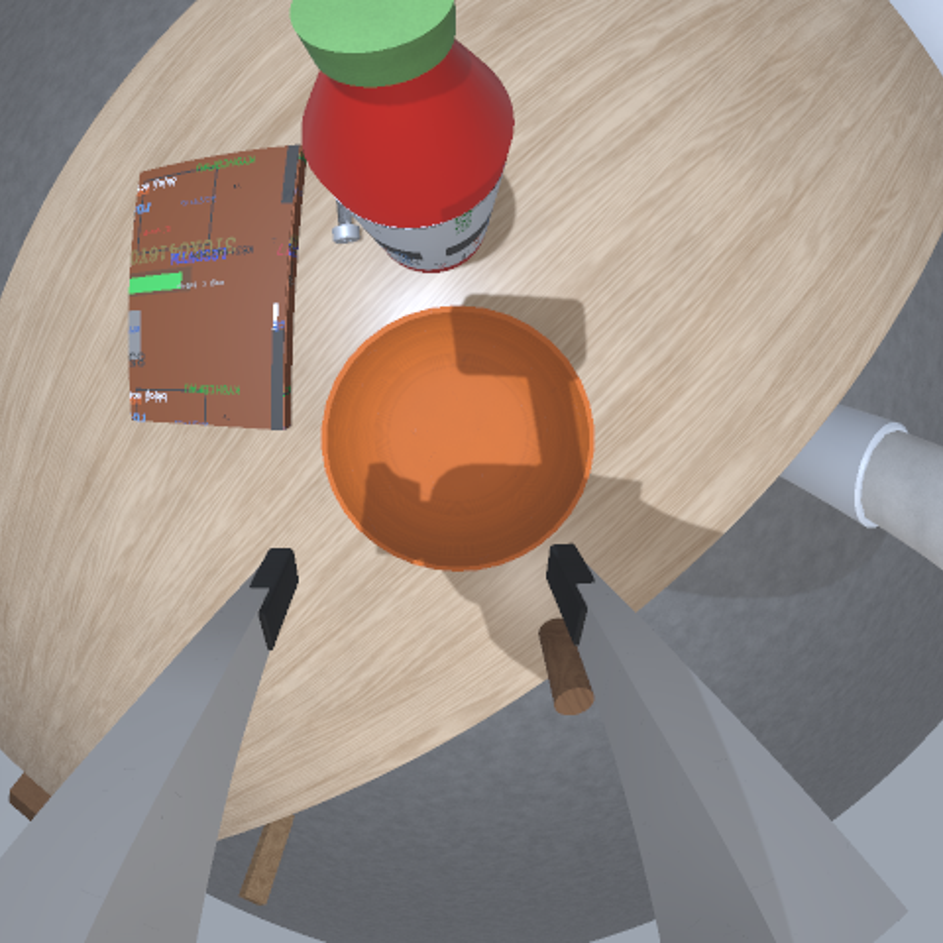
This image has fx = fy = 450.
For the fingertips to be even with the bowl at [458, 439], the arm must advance 137 millimeters.
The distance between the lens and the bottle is 79 millimeters.
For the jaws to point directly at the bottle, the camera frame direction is up.
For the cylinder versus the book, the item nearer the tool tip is the cylinder.
